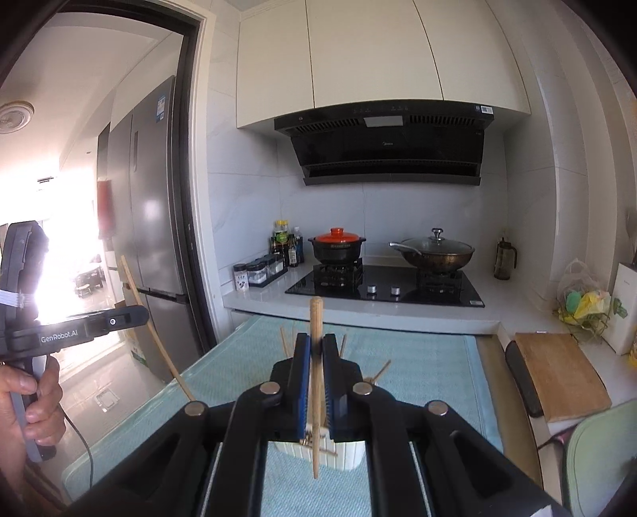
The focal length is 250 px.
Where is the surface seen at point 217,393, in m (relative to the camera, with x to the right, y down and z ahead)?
(-0.231, 0.281, 0.501)

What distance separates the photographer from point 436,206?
41.81 inches

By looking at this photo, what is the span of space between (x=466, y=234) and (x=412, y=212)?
11.82 inches

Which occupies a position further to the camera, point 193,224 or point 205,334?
point 205,334

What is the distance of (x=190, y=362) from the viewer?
111.3cm

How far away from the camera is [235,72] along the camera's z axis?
0.81 meters

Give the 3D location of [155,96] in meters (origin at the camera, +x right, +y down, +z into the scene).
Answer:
(-0.762, -0.860, 0.740)

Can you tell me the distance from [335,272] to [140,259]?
102.0cm

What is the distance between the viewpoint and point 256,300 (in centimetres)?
89.2

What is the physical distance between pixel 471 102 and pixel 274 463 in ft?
3.78

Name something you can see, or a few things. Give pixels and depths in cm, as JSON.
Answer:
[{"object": "cream utensil holder", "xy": [348, 455], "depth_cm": 28.7}]

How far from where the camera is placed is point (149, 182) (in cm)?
87.8

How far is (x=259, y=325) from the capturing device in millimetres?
818

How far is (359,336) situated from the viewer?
0.71m

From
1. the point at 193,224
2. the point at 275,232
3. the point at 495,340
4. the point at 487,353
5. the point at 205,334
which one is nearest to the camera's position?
the point at 487,353

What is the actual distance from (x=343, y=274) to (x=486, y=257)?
2.493ft

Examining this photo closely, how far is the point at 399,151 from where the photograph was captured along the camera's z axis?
0.92 meters

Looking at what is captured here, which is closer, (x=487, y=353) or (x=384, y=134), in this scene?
(x=487, y=353)
